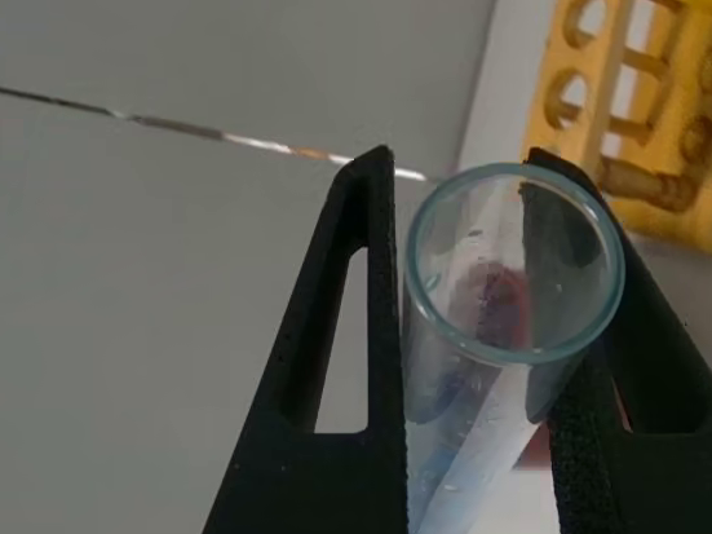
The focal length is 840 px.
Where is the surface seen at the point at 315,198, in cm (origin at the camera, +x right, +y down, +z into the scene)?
(-2.3, -4.1, 49.1)

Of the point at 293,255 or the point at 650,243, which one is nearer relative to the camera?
the point at 650,243

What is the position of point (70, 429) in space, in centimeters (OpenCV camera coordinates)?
(-15.5, 8.8, 46.6)

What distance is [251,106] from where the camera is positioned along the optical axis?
1.508 feet

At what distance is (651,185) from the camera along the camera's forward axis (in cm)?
32.2

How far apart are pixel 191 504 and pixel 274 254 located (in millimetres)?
157

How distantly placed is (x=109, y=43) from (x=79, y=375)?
0.178 meters

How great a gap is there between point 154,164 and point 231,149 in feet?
0.142

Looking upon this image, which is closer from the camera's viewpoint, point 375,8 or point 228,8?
point 228,8

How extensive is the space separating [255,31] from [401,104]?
100 millimetres

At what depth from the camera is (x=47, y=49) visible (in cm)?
41.0

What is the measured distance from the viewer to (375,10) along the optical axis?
0.476 meters

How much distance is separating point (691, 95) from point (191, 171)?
259mm

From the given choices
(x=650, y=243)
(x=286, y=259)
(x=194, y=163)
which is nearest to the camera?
(x=650, y=243)

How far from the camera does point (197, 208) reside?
1.518ft

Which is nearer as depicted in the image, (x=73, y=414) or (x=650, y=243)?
(x=650, y=243)

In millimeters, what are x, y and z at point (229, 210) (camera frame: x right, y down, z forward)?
(-71, -33, 471)

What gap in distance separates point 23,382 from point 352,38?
259mm

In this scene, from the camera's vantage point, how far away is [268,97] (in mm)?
463

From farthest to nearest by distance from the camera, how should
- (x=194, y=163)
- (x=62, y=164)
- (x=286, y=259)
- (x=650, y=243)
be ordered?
(x=286, y=259) → (x=194, y=163) → (x=62, y=164) → (x=650, y=243)

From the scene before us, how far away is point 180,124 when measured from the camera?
17.59 inches

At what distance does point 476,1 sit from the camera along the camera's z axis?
501 millimetres

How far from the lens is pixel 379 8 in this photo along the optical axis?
1.562ft
